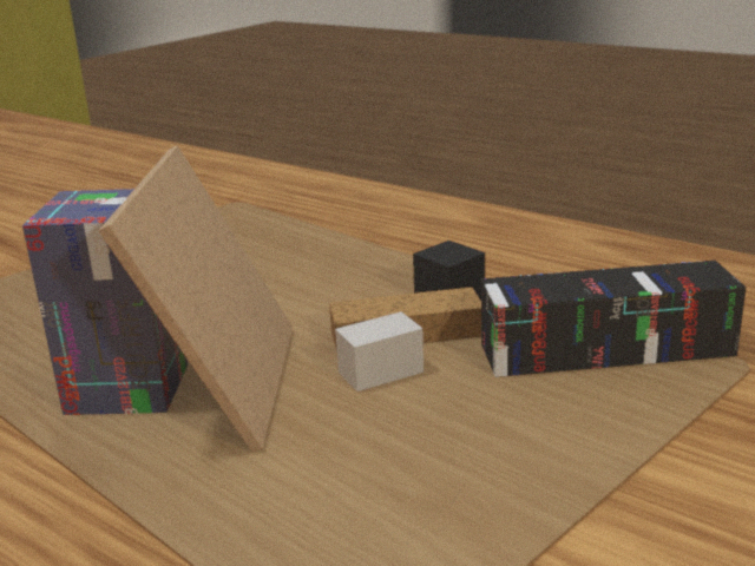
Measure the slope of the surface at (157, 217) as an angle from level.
64 deg
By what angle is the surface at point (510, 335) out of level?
90 deg
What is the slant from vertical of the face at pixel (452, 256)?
90 deg
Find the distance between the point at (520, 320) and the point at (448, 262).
99 mm
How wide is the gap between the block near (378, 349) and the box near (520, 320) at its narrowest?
40 mm
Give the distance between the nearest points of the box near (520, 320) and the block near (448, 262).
48 mm
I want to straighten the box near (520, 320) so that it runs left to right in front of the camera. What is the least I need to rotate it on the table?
5 deg
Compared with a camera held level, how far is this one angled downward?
24 deg
